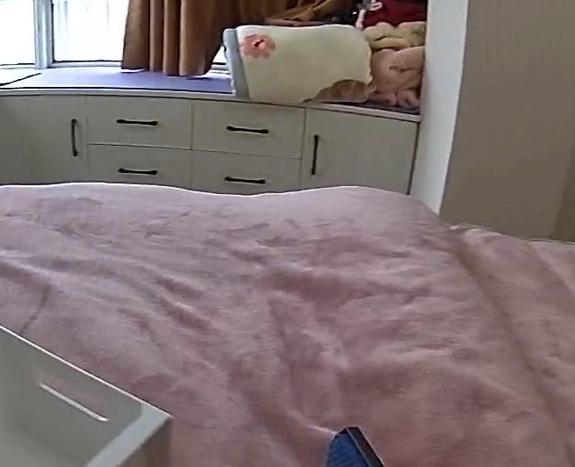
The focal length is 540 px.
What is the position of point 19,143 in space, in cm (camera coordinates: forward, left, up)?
(169.6, 91.1, 33.4)

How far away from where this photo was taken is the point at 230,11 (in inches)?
79.96

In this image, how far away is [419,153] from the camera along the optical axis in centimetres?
168.7

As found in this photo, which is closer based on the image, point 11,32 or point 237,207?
point 237,207

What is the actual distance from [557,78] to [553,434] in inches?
46.62

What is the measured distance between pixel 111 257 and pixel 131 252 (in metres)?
0.030

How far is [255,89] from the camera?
1.615 meters

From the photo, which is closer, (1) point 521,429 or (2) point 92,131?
(1) point 521,429

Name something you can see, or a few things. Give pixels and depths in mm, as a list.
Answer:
- pink bedspread [424,343]: 502 mm
- tray [150,422]: 313 mm

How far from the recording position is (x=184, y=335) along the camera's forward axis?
54.7 cm

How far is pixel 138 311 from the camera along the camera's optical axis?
572 mm

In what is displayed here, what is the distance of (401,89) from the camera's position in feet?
5.581

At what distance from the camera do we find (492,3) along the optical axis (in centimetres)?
123.5

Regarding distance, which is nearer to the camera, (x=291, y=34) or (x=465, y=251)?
(x=465, y=251)

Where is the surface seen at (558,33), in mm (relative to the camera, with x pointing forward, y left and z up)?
(1251, -753, 538)

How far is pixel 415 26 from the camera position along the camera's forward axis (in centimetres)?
167.9

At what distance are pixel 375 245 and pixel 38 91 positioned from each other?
4.679 ft

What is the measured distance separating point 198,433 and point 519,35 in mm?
1290
